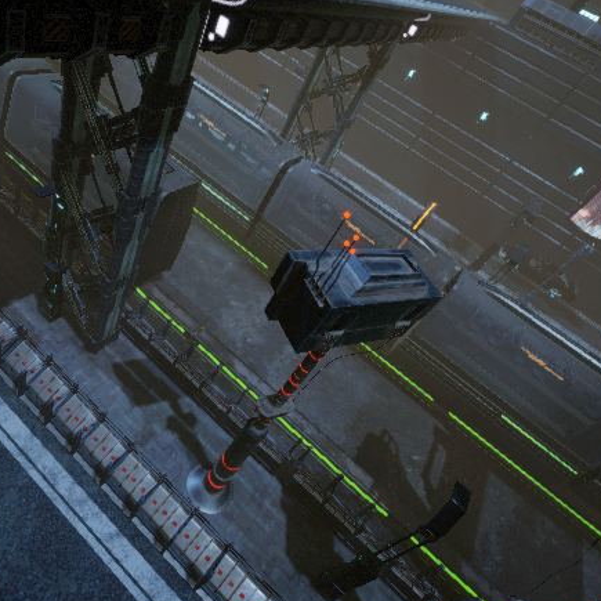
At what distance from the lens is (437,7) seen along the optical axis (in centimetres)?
1735

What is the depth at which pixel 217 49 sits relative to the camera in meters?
9.00

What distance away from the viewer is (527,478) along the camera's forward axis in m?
21.4

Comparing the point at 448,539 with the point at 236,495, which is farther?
the point at 448,539

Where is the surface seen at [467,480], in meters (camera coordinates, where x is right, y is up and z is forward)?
(6.69, -7.27, 20.03)

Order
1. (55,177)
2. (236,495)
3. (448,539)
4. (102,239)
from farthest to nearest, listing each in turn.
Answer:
(448,539)
(102,239)
(236,495)
(55,177)

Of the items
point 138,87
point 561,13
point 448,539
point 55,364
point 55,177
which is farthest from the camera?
point 561,13

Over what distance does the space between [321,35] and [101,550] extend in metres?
14.8

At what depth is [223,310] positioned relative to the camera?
19.9 m

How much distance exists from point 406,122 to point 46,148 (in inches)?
964

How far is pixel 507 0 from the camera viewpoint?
117ft

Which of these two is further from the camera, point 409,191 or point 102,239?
point 409,191

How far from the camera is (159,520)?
1196 centimetres

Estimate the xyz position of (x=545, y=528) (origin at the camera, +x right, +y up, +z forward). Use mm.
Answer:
(9654, -9067, 20233)

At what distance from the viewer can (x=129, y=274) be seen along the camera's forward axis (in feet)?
41.5

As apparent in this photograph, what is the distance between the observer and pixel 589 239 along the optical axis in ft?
102

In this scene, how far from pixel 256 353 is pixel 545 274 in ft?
74.8

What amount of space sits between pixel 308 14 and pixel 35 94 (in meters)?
11.6

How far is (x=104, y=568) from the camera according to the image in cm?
1103

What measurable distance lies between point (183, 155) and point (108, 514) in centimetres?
1580

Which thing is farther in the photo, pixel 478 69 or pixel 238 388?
pixel 478 69

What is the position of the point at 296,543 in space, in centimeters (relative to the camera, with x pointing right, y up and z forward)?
(-24, -707, 1376)

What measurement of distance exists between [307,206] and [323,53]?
715 centimetres
